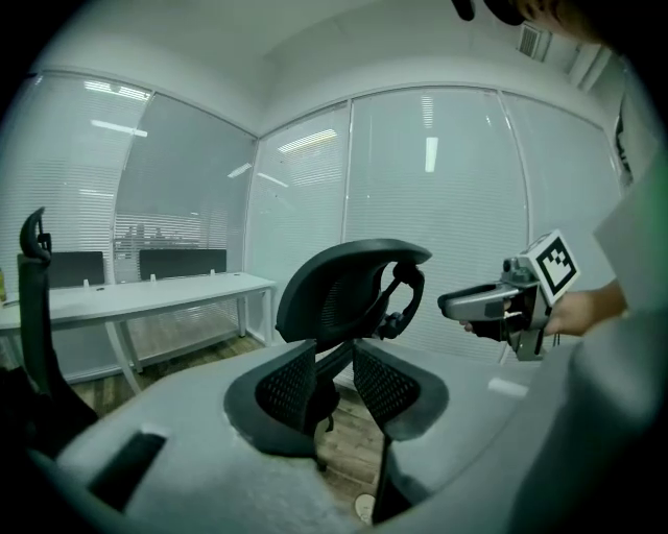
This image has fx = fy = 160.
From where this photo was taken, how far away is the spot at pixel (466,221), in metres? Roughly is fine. I'd say 0.74 metres.
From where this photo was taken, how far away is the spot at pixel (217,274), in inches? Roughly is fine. The depth is 54 inches.
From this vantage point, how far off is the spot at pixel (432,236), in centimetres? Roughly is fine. Looks like 84 centimetres.
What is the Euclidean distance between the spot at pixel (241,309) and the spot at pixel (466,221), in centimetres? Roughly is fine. Around 218 centimetres.
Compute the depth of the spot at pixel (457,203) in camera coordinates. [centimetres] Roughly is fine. Approximately 75 centimetres.
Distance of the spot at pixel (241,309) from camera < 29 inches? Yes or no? No
